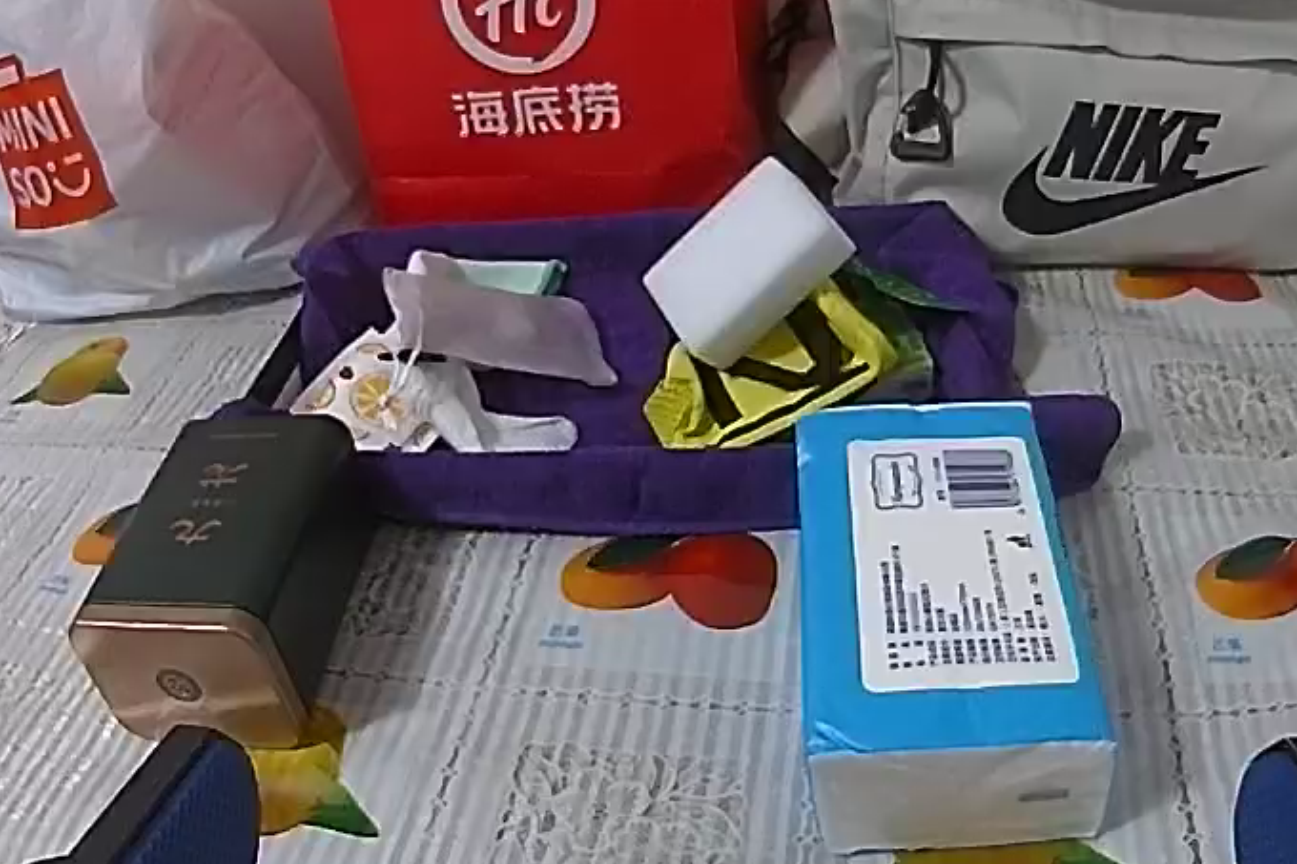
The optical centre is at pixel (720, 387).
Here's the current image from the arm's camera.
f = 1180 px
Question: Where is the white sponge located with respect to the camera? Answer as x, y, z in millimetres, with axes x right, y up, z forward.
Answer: (5, 66, 490)

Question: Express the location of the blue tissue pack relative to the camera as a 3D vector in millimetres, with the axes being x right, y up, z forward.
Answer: (58, -85, 323)

